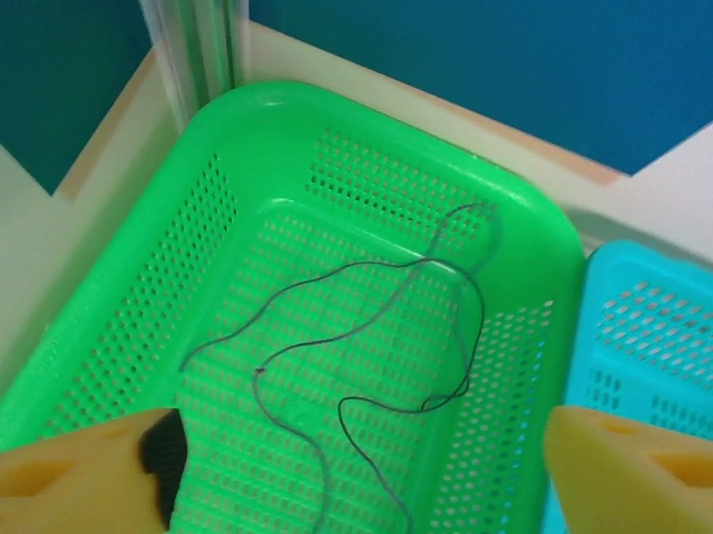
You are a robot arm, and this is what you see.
Which way should the end effector shift to line up with the green basket at x=287, y=183, left or right?

Left.

How far in the gripper's pointing direction does the green basket at x=287, y=183 lie beyond the fingertips? [cm] A rough figure will do.

26 centimetres.

